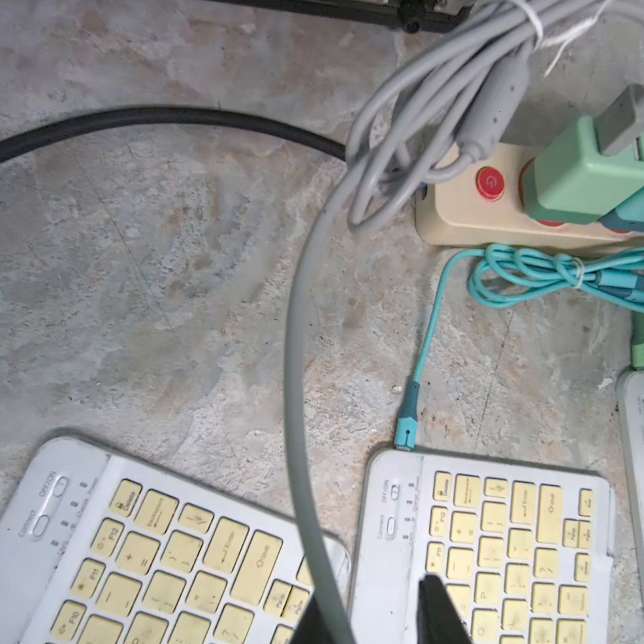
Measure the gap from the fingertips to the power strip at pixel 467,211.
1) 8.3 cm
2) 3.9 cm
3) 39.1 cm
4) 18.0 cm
4) 18.0 cm
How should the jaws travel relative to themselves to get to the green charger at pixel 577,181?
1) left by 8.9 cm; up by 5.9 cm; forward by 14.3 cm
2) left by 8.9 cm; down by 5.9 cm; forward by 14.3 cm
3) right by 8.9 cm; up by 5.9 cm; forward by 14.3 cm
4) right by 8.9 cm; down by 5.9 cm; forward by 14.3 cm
3) right by 8.9 cm; up by 5.9 cm; forward by 14.3 cm
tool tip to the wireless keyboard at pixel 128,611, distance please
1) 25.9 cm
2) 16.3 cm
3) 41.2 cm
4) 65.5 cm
2) 16.3 cm
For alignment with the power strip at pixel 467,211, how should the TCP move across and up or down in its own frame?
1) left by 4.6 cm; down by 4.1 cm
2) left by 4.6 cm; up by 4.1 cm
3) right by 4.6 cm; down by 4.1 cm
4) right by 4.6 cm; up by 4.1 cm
4) right by 4.6 cm; up by 4.1 cm
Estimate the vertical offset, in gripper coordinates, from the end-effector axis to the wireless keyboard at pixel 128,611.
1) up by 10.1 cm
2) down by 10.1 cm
2) down by 10.1 cm
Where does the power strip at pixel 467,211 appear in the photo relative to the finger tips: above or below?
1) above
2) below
1) above
